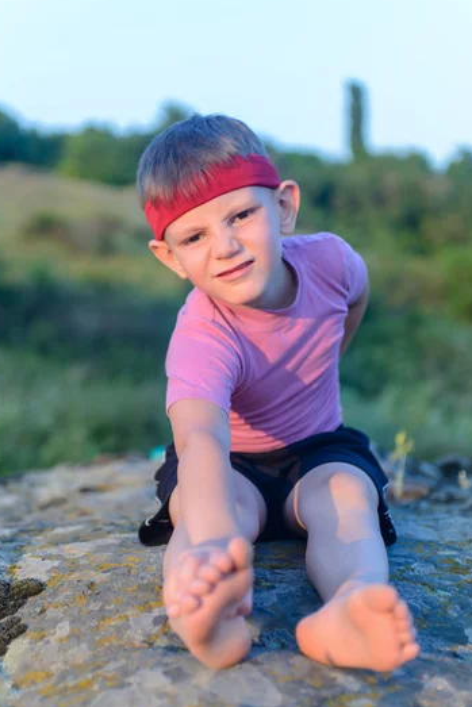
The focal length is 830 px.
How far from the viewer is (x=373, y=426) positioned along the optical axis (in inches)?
261

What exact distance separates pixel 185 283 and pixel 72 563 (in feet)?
38.2

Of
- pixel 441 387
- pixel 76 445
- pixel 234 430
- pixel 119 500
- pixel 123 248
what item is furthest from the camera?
pixel 123 248

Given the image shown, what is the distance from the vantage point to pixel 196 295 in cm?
244

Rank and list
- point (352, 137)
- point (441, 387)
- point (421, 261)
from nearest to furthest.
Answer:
point (441, 387) < point (421, 261) < point (352, 137)

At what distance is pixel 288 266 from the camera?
2.56m

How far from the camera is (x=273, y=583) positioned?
2.04 metres

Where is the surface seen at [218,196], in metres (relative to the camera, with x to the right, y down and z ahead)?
(-0.05, -0.41, 2.17)

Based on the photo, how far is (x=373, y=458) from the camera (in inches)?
101

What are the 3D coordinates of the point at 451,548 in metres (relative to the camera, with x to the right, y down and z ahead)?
(0.62, 0.57, 2.41)

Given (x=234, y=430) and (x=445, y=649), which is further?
(x=234, y=430)

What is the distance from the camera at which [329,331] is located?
2598 mm

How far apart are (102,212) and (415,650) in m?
15.7

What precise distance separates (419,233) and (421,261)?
4.50m

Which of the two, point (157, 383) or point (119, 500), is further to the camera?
point (157, 383)

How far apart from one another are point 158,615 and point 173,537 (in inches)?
7.0

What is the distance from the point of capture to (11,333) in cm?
1019

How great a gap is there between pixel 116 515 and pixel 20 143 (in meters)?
17.5

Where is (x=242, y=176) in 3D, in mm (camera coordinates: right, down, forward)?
(18, -468, 2201)

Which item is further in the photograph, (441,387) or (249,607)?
(441,387)

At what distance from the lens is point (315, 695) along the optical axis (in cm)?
151

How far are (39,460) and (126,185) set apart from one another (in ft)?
57.9

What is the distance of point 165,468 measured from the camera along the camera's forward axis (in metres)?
2.66
